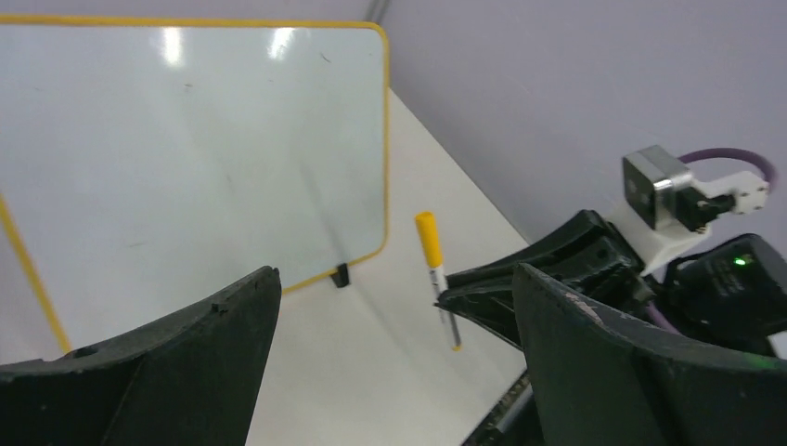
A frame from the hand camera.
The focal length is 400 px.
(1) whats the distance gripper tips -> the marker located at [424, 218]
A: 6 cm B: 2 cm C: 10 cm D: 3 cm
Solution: C
